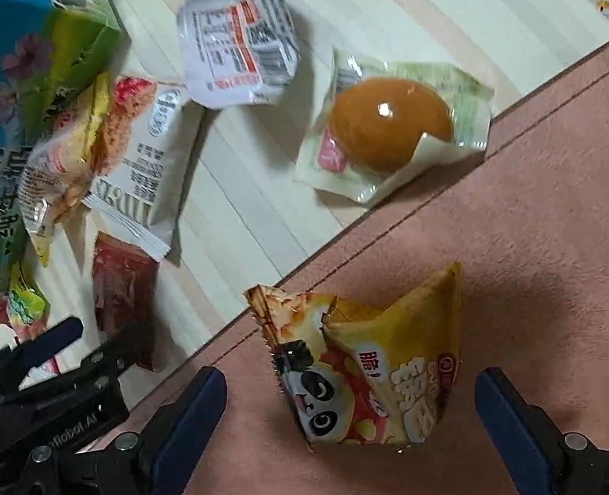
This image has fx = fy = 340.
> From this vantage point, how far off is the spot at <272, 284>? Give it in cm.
About 15.4 centimetres.
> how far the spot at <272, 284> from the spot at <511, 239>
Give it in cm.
About 10.5 centimetres.
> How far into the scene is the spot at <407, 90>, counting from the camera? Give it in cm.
About 10.5 centimetres.
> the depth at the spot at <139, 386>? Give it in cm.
About 20.6 centimetres.
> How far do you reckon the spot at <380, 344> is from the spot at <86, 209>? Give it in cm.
About 20.9 centimetres.
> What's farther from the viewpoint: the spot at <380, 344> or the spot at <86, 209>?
The spot at <86, 209>.
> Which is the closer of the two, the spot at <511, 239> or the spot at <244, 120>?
The spot at <511, 239>.
